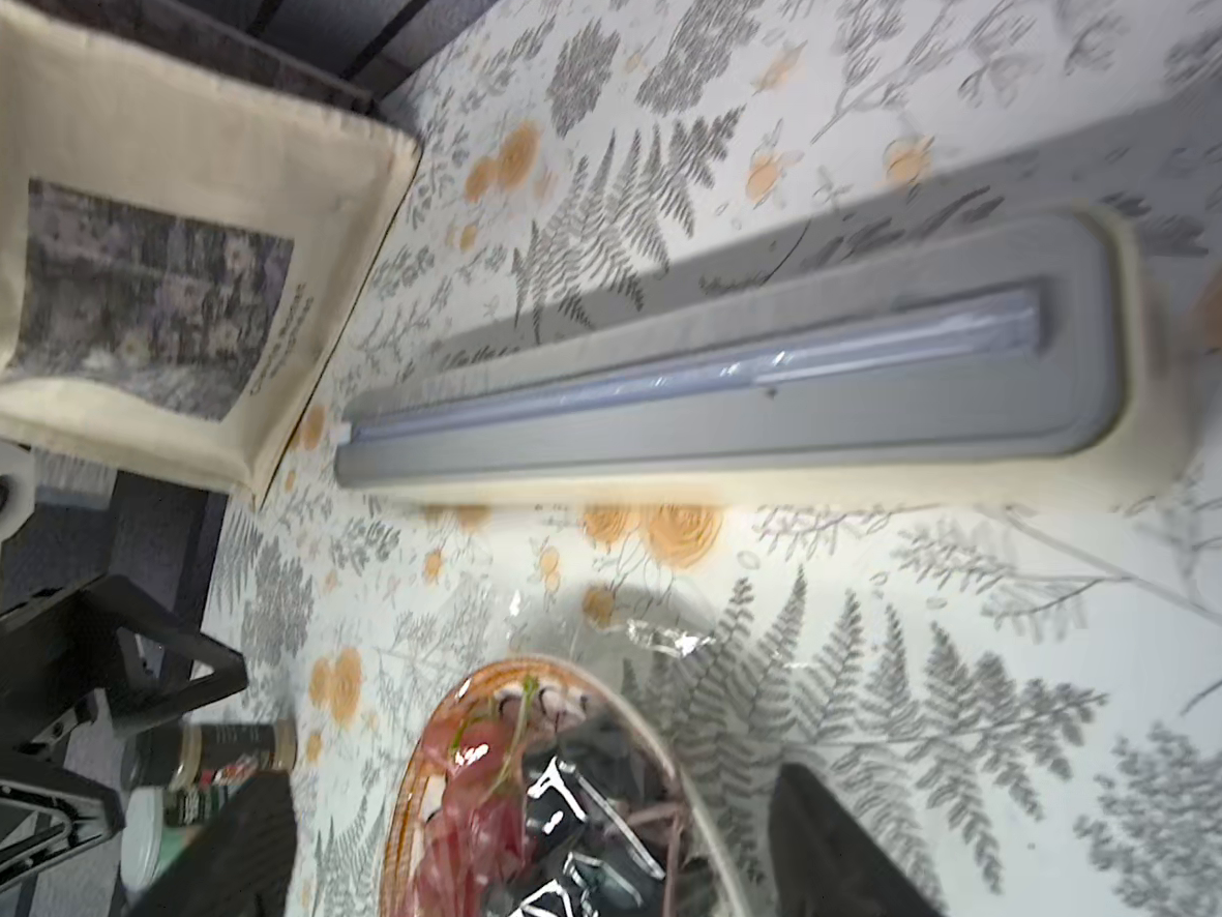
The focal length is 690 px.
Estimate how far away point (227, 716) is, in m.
0.62
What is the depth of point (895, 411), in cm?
16.4
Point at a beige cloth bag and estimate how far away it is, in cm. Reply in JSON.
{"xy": [153, 212], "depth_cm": 47.9}
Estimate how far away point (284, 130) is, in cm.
51.1
